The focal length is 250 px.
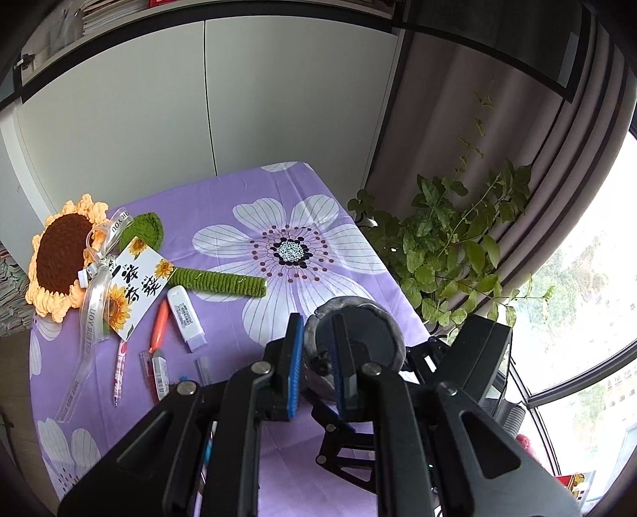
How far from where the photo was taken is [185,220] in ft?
1.06

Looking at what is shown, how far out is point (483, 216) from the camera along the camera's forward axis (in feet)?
1.58

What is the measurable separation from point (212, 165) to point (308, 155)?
0.29m

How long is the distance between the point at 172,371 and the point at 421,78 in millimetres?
870

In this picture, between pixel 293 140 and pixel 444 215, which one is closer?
pixel 444 215

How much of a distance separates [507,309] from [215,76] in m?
0.89

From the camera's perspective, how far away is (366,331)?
0.16 meters

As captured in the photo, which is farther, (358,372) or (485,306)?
(485,306)

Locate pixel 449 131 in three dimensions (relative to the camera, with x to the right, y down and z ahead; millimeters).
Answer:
(359, -357, 541)

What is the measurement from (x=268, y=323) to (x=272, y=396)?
0.618 ft

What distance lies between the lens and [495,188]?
45.0cm

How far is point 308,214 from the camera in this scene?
1.180ft

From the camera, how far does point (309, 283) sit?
0.949ft

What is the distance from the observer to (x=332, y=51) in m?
0.44

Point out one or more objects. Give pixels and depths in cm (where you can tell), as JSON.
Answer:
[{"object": "orange pen", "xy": [159, 321], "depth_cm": 22.0}, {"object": "crochet sunflower", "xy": [60, 254]}, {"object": "pot", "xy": [366, 329], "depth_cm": 16.4}, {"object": "green plant", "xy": [449, 246]}, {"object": "white stick", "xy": [184, 313], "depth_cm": 22.6}]

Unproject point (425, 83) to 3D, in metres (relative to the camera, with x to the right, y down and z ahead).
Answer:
(0.313, -0.522, 0.533)

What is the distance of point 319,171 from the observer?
0.76 m
